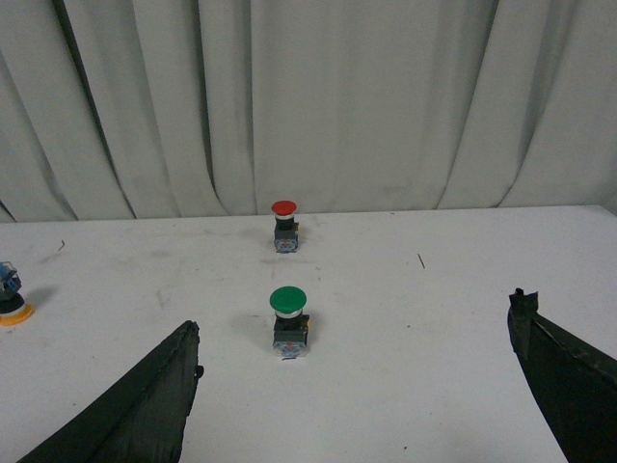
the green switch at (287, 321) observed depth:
39.7cm
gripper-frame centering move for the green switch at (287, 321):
3.1cm left and 20.6cm down
